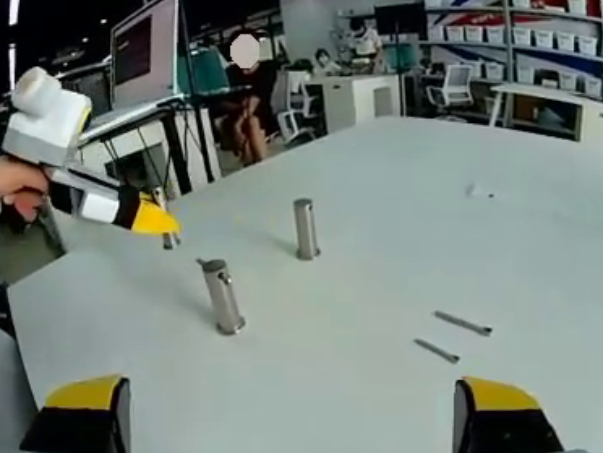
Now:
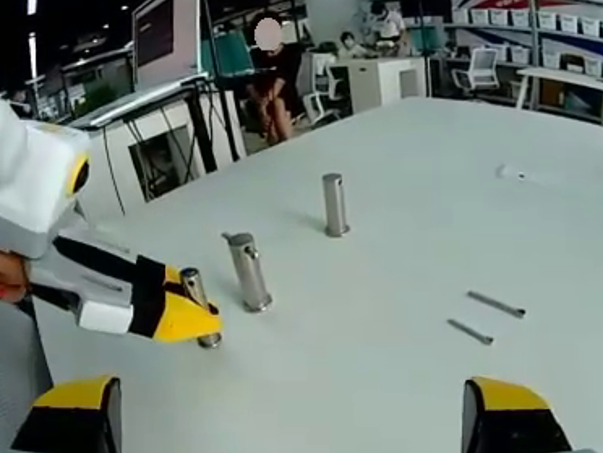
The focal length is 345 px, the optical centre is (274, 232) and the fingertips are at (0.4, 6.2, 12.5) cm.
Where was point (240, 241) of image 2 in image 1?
[214, 267]
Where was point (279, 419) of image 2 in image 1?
[255, 436]
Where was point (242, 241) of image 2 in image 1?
[215, 267]
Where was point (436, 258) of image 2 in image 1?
[405, 280]
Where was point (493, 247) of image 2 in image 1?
[461, 267]
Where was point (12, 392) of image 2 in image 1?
out of view
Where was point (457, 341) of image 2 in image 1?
[424, 360]
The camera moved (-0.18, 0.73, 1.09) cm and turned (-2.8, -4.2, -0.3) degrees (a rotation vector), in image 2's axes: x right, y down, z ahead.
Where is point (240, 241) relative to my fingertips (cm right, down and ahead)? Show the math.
In image 1: (214, 267)
Lens distortion: small
With the camera's turn undone = (214, 267) rotated by (2.8, 4.2, 0.3) degrees = (240, 250)
Shift in y = 250 - 241 = 9 px, too small to triangulate
Depth: about 25.6 cm
Right of the camera = (x - centre x) * depth / focal length = (240 - 274) * 25.6 / 345 = -2.5 cm
Down from the camera = (y - centre y) * depth / focal length = (241 - 232) * 25.6 / 345 = 0.7 cm
Offset = (right, down, depth) - fingertips = (-2.5, 0.7, 25.6) - (0.4, 6.2, 12.5) = (-2.9, -5.5, 13.1) cm
Between the fingers? no
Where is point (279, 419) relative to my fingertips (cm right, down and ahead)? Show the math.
In image 1: (255, 436)
Lens distortion: too large to triangulate
Depth: about 18.8 cm
Right of the camera: about 0.3 cm
Down from the camera: about 11.4 cm
Offset = (right, down, depth) - fingertips = (0.3, 11.4, 18.8) - (0.4, 6.2, 12.5) = (-0.1, 5.2, 6.3) cm
Between the fingers? no
